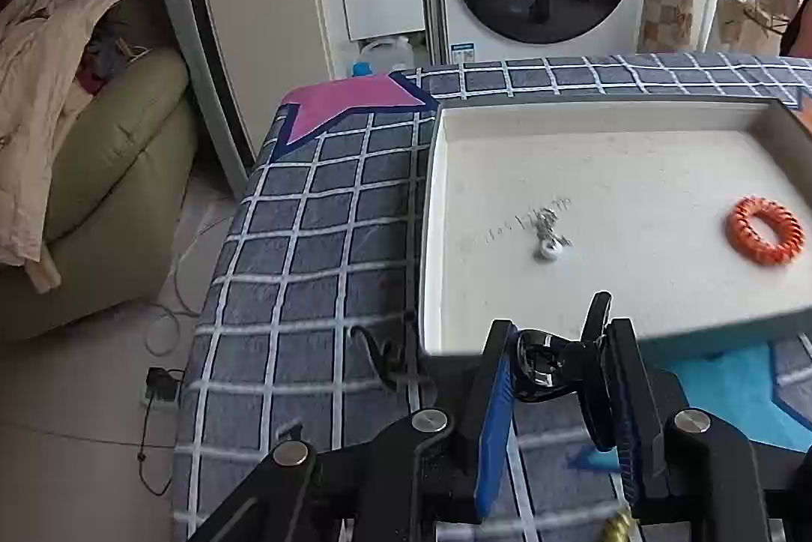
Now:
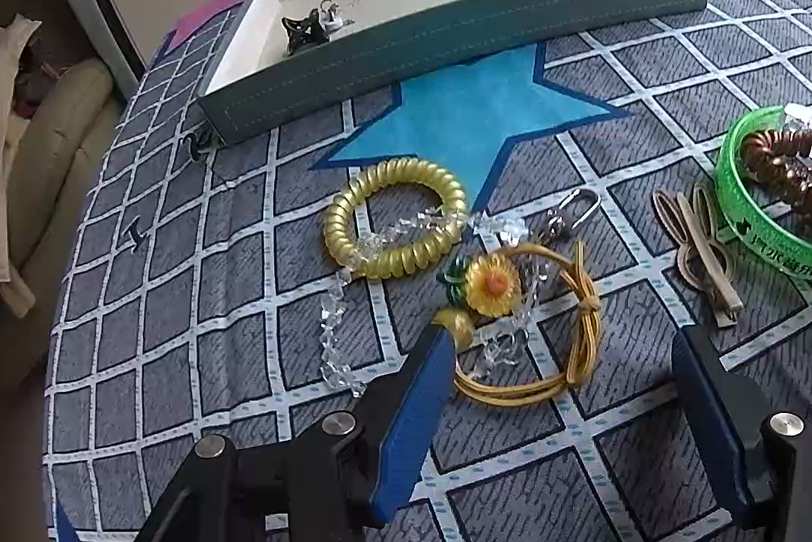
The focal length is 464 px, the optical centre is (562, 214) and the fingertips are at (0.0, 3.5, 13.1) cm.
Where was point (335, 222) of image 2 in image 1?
out of view
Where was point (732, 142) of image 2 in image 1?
out of view
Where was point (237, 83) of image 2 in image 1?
[462, 356]
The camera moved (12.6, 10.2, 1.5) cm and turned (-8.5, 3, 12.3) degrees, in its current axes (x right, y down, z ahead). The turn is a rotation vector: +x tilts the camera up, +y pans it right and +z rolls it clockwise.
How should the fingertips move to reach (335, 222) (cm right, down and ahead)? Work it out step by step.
Match in image 1: out of view, so can't triangulate
Depth by eye ≈ 15.7 cm
Right of the camera ≈ -8.4 cm
Down from the camera ≈ 0.3 cm
Offset = (right, down, depth) − fingertips = (-8.4, 0.3, 15.7) − (0.0, 3.5, 13.1) = (-8.4, -3.2, 2.6) cm
Is that point where the fingertips would close? no
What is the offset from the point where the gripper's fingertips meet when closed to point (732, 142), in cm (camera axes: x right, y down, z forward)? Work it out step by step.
Match in image 1: out of view, so can't triangulate
Depth by eye ≈ 15.7 cm
Right of the camera ≈ 6.1 cm
Down from the camera ≈ -2.6 cm
Offset = (right, down, depth) − fingertips = (6.1, -2.6, 15.7) − (0.0, 3.5, 13.1) = (6.1, -6.1, 2.6) cm
Is that point where the fingertips would close? no
